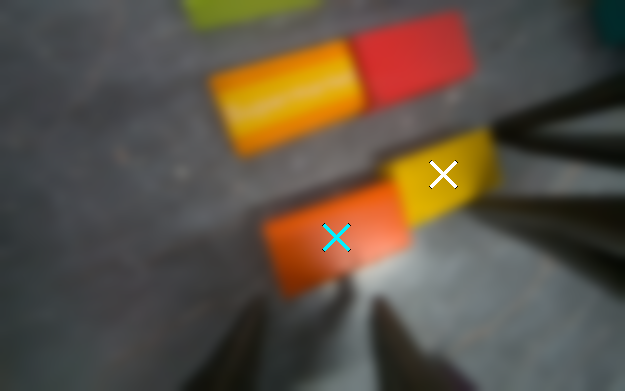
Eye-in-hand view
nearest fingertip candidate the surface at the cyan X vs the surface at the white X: the surface at the cyan X
